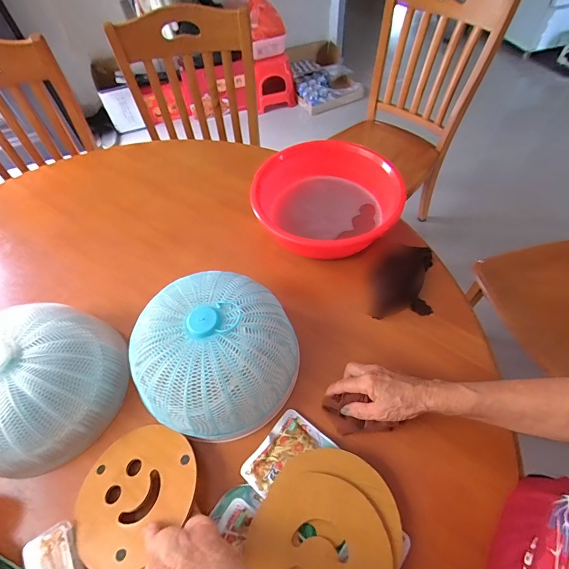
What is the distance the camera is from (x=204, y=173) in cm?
79.7

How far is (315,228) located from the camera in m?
0.671

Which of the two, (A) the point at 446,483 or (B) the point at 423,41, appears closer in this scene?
(A) the point at 446,483

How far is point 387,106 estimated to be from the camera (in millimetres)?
1316

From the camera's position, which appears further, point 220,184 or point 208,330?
point 220,184

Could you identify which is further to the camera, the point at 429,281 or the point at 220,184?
the point at 220,184

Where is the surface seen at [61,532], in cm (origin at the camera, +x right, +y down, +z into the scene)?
(-27.1, 30.1, 42.5)

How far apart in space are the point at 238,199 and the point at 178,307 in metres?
0.346

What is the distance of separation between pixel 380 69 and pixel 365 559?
56.61 inches

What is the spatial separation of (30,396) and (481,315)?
4.300ft

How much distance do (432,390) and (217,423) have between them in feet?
0.900

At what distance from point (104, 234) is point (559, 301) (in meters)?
1.173

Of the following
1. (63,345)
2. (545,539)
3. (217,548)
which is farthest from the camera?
(63,345)

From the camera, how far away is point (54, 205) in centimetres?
77.1

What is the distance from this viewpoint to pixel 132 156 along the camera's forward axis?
846 mm

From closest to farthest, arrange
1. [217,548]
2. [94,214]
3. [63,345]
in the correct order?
[217,548], [63,345], [94,214]

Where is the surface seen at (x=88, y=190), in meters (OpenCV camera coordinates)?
(-0.445, -0.213, 0.785)

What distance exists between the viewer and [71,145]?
3.695 feet

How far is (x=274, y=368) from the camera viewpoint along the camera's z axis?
459 mm

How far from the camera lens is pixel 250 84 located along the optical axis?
1086 mm

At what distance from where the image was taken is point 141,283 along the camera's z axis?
64.4cm

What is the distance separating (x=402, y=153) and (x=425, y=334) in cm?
97.9

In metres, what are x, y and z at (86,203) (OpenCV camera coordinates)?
(-0.439, -0.180, 0.766)
